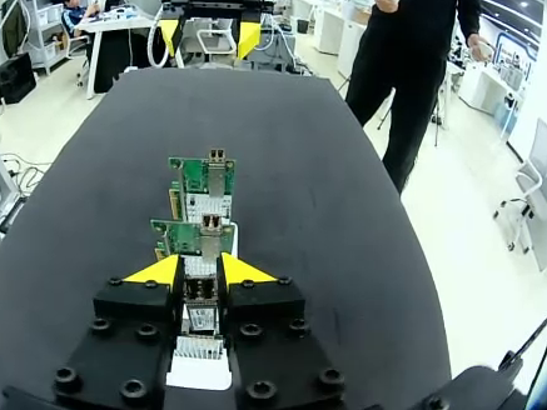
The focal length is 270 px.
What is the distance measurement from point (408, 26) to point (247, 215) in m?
0.948

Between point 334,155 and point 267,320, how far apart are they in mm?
476

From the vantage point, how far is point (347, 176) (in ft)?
1.580

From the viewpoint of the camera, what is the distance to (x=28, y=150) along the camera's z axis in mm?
1378

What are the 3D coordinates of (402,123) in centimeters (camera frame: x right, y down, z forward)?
(58.7, -32.4, 103.2)

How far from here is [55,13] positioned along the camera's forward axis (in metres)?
1.968

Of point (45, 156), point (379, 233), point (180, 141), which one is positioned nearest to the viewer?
point (379, 233)

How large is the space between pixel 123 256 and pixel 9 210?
3.028ft

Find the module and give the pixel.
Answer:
[197, 318]

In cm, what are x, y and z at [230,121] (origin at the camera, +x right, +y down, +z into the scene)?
(-9.0, -18.0, 54.9)

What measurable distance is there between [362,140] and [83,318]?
610 millimetres

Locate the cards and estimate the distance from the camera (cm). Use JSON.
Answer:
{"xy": [202, 176], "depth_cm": 25.3}

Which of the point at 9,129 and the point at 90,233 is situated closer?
the point at 90,233

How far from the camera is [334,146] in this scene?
1.769 feet

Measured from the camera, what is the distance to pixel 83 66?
2.261 meters

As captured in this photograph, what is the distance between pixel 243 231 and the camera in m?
0.371

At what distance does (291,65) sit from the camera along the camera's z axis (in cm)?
242.6

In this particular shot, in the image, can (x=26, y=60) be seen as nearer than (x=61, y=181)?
No

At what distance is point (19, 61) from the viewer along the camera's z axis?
163.3 cm
